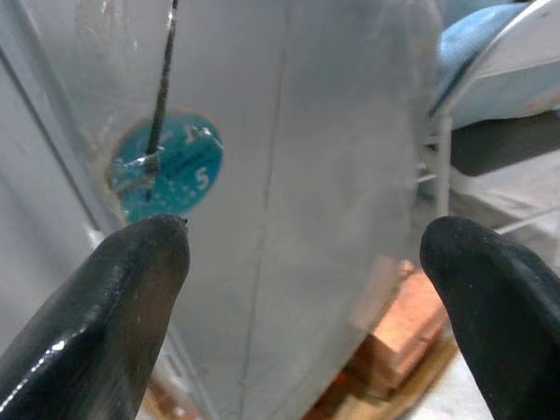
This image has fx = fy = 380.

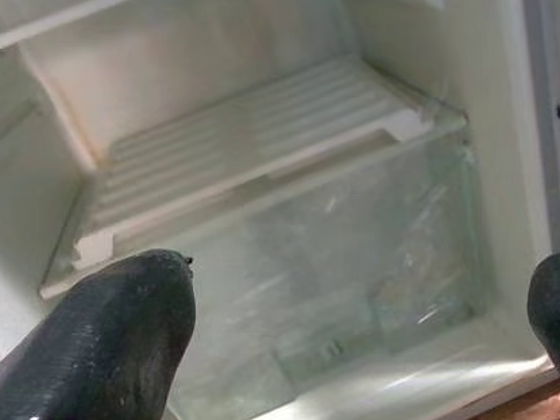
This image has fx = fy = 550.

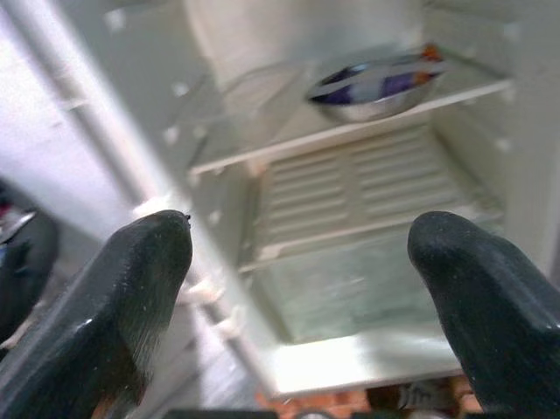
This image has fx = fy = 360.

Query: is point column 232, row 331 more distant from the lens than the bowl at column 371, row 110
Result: Yep
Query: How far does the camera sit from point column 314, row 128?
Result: Approx. 428mm
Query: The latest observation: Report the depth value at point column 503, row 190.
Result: Approx. 467mm
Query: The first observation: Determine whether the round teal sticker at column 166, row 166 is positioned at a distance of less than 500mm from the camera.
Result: Yep
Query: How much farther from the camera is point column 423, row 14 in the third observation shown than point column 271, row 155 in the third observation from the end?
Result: 278mm
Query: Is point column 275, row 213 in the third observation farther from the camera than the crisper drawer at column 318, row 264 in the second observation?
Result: Yep
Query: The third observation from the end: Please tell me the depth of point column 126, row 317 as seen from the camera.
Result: Approx. 65mm
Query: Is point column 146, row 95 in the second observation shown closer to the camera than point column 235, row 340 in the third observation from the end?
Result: Nope
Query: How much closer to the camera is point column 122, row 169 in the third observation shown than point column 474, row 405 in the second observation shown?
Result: 144mm
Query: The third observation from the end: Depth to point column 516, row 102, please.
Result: Approx. 807mm
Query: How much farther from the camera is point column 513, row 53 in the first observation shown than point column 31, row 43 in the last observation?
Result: 319mm
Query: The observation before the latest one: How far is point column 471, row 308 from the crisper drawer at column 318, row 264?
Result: Approx. 180mm
